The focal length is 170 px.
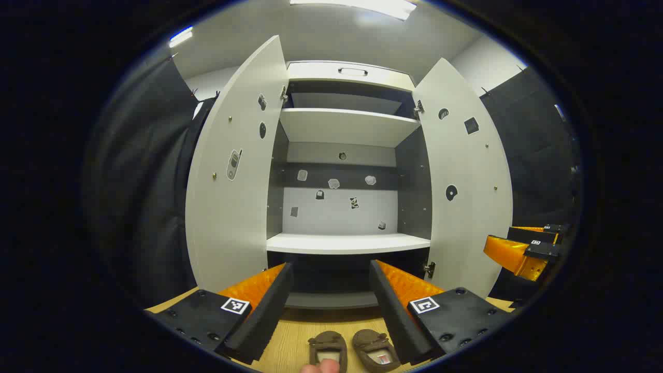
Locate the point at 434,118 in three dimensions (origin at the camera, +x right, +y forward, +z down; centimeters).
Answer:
(31.5, 39.0, -24.3)

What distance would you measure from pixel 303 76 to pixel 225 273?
2.293 ft

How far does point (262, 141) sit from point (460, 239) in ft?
1.778

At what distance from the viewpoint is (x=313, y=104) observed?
0.680 meters

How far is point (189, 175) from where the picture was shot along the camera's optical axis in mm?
145

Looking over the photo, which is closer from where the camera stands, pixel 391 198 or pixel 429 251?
pixel 429 251

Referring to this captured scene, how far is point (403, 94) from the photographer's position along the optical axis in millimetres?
525

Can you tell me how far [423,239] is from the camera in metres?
0.458

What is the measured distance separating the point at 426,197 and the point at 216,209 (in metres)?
0.545

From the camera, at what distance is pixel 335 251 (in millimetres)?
397

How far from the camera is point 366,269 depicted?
632mm

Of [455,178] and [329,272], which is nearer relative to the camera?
[455,178]

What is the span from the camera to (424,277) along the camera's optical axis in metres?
0.375

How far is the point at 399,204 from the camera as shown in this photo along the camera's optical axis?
2.318 ft

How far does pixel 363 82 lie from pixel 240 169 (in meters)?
0.550

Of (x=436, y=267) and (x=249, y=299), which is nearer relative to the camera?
(x=249, y=299)

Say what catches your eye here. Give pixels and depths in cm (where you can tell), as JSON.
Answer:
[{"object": "shoe cabinet", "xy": [344, 170], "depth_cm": 76.2}, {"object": "wooden floor", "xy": [292, 331]}]

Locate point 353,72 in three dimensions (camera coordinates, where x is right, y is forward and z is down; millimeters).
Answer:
(89, 491, -512)
